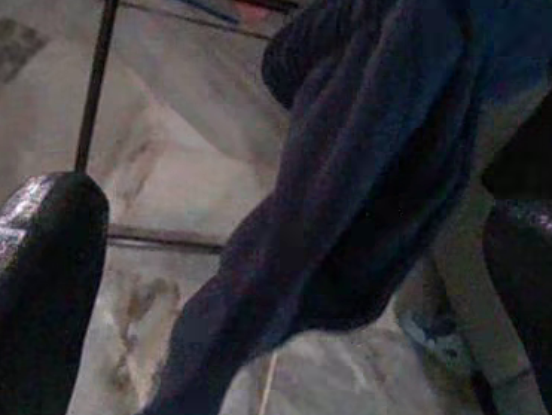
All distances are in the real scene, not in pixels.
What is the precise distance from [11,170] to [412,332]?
2.278 ft

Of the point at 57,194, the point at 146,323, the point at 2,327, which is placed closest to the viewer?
the point at 2,327

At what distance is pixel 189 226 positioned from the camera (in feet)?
3.222

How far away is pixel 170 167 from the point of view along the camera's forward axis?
1.037m

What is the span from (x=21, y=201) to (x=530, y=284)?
74 mm

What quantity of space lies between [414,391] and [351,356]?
4.56 inches

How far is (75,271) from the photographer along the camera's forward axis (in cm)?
8.7

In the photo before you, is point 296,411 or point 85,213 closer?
point 85,213

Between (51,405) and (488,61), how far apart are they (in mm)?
250

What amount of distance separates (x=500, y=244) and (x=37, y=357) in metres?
0.071

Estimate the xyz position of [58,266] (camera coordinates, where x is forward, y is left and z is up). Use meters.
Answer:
(0.079, 0.029, -0.008)

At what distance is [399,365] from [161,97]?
63.3 centimetres

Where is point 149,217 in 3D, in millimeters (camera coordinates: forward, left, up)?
(961, 202, -16)

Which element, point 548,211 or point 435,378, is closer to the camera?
point 548,211

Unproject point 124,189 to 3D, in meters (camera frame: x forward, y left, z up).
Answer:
(0.972, 0.246, 0.029)

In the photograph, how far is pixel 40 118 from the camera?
976mm

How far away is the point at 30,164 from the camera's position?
0.919m

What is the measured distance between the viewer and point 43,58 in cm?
105.2

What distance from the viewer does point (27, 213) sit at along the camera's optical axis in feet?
0.258

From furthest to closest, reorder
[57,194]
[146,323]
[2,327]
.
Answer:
[146,323]
[57,194]
[2,327]

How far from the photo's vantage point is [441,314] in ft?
3.450

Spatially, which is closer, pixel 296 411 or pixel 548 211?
pixel 548 211

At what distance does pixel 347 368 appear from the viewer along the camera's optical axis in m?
0.945
